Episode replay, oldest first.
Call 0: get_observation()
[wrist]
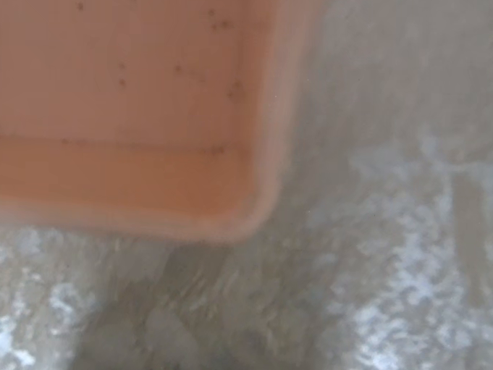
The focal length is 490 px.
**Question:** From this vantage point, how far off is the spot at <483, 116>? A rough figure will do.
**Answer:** It's roughly 95 mm from the lens.

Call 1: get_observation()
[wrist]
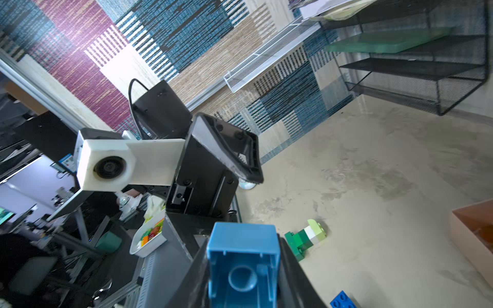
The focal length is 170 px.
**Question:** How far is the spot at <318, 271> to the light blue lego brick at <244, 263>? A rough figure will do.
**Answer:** It's about 449 mm.

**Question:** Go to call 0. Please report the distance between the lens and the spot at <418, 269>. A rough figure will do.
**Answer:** 98 mm from the camera.

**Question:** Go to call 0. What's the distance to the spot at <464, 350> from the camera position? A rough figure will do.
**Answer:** Its depth is about 101 mm.

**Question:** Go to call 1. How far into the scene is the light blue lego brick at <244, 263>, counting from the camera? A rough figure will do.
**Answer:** Looks like 76 mm.

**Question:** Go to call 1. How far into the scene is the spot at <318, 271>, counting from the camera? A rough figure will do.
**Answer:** Maybe 420 mm.

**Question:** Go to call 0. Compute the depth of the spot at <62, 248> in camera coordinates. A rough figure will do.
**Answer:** It's about 93 mm away.

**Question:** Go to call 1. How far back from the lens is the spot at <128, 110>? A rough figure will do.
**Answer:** Maybe 674 mm.

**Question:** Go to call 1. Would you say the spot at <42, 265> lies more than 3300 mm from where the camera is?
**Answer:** no

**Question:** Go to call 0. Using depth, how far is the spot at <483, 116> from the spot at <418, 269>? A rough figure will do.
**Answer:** That's roughly 28 mm.

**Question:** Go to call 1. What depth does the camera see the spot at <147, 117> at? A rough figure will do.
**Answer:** I'd say 228 mm.

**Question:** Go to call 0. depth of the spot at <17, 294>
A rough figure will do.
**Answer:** It's about 93 mm away.

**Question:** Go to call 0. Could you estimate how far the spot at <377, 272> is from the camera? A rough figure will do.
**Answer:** Looks like 98 mm.

